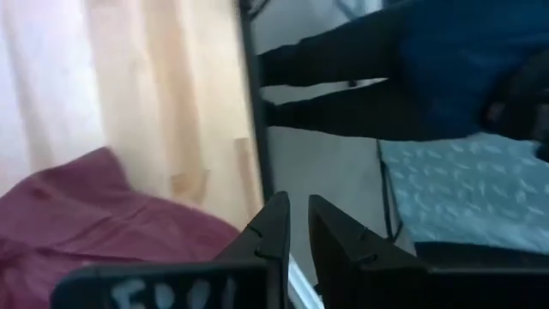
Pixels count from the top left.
<question>Of pixel (x=121, y=116) and pixel (x=346, y=251), which sits deeper in the scene? Answer in JSON.</question>
<answer>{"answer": "pixel (x=121, y=116)"}</answer>
<question>Of pixel (x=125, y=134) and pixel (x=367, y=246), which sits deeper in the scene? Answer in JSON.</question>
<answer>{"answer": "pixel (x=125, y=134)"}</answer>
<question>Of pixel (x=101, y=112) and pixel (x=318, y=230), which sits deeper in the scene? Answer in JSON.</question>
<answer>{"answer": "pixel (x=101, y=112)"}</answer>
<question>How far is pixel (x=112, y=132) from where the picture was taken, in inches? Answer in JSON.</question>
<answer>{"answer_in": 7.4}</answer>
<question>Tell me how far it is between pixel (x=318, y=230) and pixel (x=346, y=251). [inches] Answer in JSON.</question>
<answer>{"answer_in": 0.8}</answer>
<question>What distance separates pixel (x=101, y=112) from pixel (x=112, y=132), in inches? Answer in JSON.</question>
<answer>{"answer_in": 0.6}</answer>
<question>Estimate how far pixel (x=121, y=116) lies from pixel (x=367, y=246) in the physical scene. [inches] Answer in JSON.</question>
<answer>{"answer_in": 7.4}</answer>
